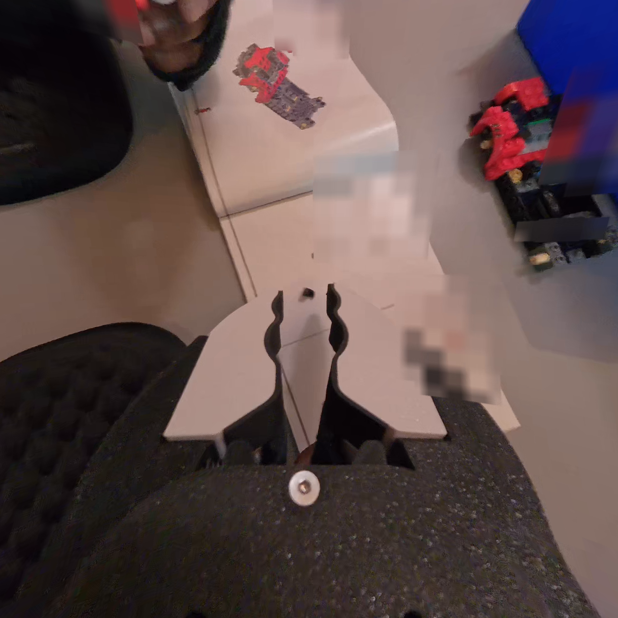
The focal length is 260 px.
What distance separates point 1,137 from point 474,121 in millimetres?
313

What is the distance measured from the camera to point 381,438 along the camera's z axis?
64mm

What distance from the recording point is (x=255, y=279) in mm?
166

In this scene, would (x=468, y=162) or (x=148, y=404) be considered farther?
(x=468, y=162)

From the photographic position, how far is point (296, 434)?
0.15 metres

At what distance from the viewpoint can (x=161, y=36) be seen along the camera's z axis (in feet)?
0.42

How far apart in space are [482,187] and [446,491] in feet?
0.69

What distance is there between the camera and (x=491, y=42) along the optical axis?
21.1 centimetres

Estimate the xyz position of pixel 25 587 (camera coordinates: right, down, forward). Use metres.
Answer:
(-0.126, 0.124, 0.115)

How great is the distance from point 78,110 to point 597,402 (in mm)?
377

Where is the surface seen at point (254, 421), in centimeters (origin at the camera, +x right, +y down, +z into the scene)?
(-1.4, 2.9, 6.8)

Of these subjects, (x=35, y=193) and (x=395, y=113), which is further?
(x=395, y=113)

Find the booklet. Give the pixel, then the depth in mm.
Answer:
[284,160], 169 mm

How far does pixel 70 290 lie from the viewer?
159 mm

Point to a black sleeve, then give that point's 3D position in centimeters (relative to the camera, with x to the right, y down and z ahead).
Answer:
(212, 46), at (-5.5, -14.9, 14.8)

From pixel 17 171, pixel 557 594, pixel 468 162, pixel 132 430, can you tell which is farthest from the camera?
pixel 468 162

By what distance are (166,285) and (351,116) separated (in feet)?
0.54

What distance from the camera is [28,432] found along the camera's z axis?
0.13m

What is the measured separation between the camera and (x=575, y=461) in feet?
0.52
